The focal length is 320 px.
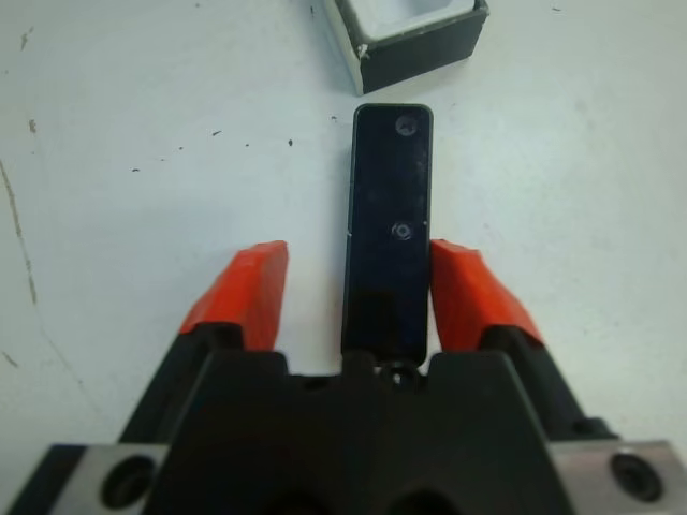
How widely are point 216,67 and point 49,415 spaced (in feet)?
0.509

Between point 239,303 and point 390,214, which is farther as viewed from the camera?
point 390,214

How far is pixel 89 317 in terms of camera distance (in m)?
0.125

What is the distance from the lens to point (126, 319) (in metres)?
0.124

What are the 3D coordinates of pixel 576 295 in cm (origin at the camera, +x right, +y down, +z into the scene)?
(8.1, 0.7, 11.6)

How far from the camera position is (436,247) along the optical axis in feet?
0.351

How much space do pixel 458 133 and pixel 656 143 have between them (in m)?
0.076

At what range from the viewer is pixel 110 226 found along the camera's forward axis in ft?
0.422

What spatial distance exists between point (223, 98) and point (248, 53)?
0.022 m

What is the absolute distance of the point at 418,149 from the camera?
4.35 inches

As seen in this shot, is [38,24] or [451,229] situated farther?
[38,24]

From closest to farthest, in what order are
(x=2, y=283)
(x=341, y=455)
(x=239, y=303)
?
(x=341, y=455)
(x=239, y=303)
(x=2, y=283)

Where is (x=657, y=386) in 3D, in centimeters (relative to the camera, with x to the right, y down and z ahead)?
(10.8, 3.9, 11.2)

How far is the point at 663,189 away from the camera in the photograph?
0.119 meters

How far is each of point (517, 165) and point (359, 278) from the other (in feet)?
0.251

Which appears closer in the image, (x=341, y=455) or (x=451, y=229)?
(x=341, y=455)

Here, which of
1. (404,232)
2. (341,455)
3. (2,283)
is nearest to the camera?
(341,455)

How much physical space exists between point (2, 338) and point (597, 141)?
250mm

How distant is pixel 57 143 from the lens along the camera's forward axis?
5.29 inches

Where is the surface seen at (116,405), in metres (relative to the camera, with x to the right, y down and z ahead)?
(-0.090, 0.048, 0.120)

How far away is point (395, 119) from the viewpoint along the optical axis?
112 millimetres

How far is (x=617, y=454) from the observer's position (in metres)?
0.048

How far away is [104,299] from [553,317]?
0.171 meters
